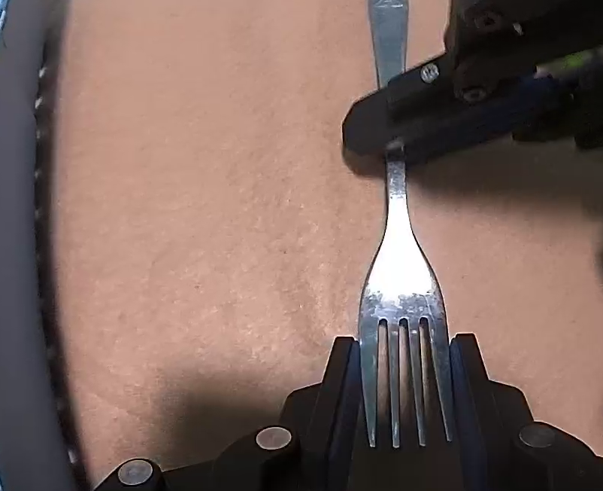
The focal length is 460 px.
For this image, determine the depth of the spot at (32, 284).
136mm.
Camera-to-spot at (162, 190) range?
150mm.
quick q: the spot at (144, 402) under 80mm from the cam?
No.
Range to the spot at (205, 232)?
145mm.
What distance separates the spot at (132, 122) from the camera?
159mm.
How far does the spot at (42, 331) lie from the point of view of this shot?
135mm.
